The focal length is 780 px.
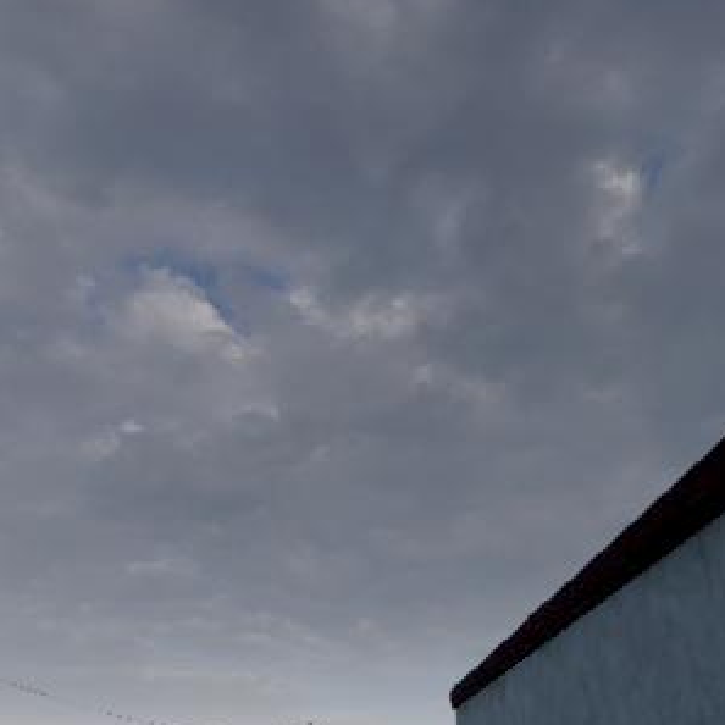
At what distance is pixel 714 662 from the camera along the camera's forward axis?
11.3ft

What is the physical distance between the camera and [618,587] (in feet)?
15.4

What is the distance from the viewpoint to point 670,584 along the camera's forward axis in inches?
157

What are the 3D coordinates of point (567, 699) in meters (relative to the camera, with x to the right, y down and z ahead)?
(1.61, 2.66, 5.67)

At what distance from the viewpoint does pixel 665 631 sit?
158 inches

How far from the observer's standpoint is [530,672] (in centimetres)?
684

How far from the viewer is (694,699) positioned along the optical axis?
3592mm

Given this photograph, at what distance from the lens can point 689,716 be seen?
3.63 meters

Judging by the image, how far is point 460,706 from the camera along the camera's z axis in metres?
10.8

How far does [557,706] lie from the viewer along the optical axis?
19.4 ft
